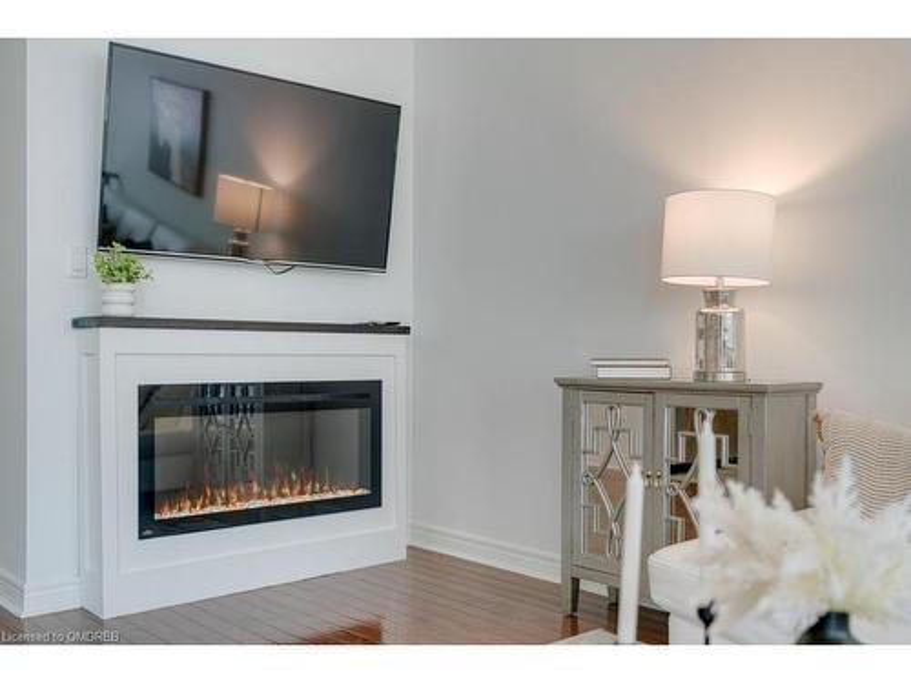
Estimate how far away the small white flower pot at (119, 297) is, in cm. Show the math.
Opposite edges: (101, 299), (136, 299)
Real size ≈ 12.3 cm
Apparent size = 136 − 101 = 35 px
Focal length ≈ 940 px
Distance from the camera = focal length × real size / apparent size = 940 × 12.3 / 35 = 330.3 cm
